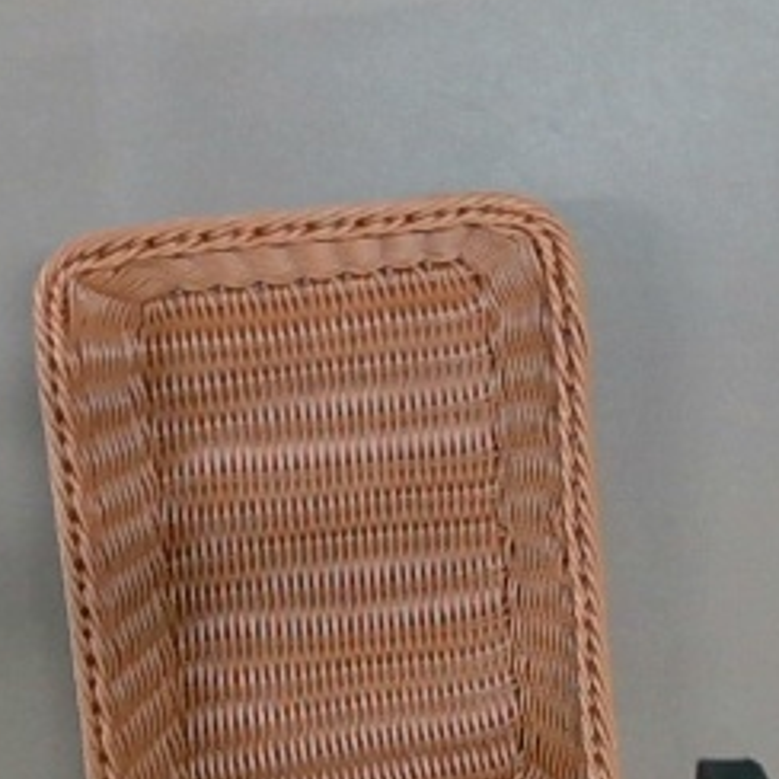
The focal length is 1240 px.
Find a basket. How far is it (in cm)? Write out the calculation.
Position in the image: (320, 461)
Opposite edges: (69, 596), (594, 548)
Apparent span = √((594 − 69)² + (596 − 548)²) = 527 px
Real span ≈ 24.1 cm
Distance from the camera = focal length × real span / apparent span = 1240 × 24.1 / 527 = 56.7 cm
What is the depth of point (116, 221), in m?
0.605
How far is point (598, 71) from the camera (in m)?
0.604
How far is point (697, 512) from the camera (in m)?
0.626
